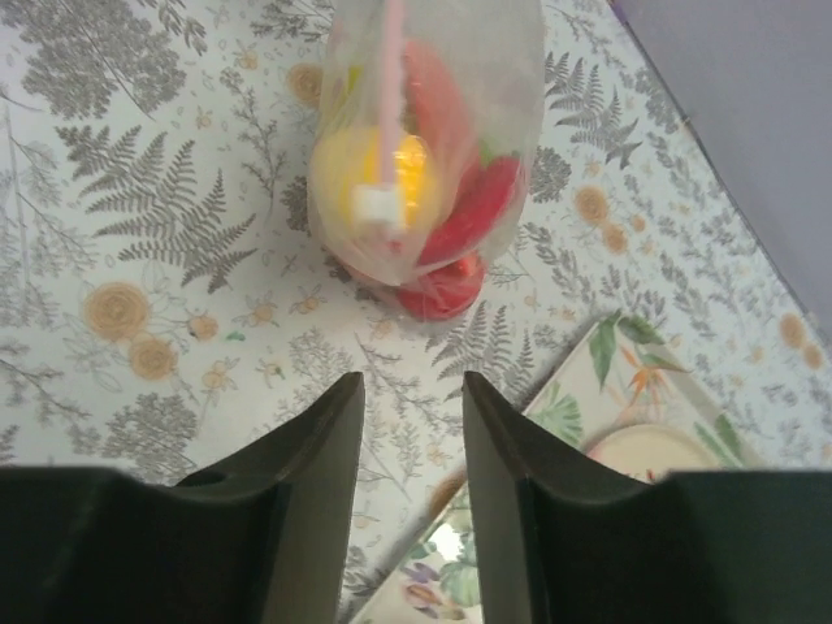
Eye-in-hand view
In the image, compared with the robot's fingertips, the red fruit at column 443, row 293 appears higher.
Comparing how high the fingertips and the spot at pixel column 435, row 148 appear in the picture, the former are lower.
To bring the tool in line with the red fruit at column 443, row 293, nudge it right.
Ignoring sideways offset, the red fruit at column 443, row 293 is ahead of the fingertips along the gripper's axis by 16 centimeters.
